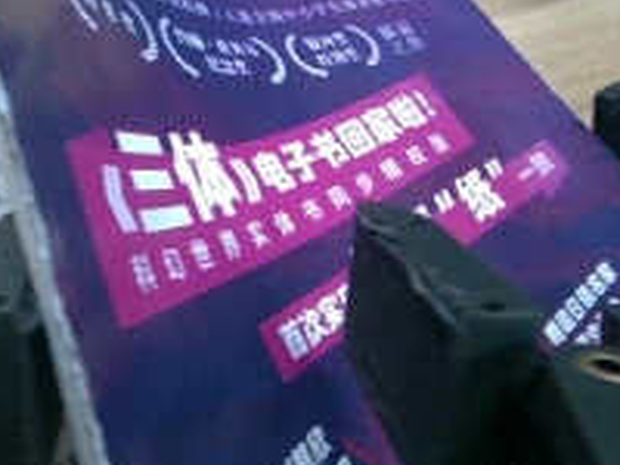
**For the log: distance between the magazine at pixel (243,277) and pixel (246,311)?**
Around 0.7 centimetres.

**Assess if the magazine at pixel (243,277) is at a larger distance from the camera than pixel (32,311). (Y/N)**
Y.

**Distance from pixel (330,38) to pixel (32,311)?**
Around 12.1 centimetres.

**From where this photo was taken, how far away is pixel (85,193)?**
Around 10.2 centimetres.

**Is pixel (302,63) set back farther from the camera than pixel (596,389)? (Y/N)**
Y.

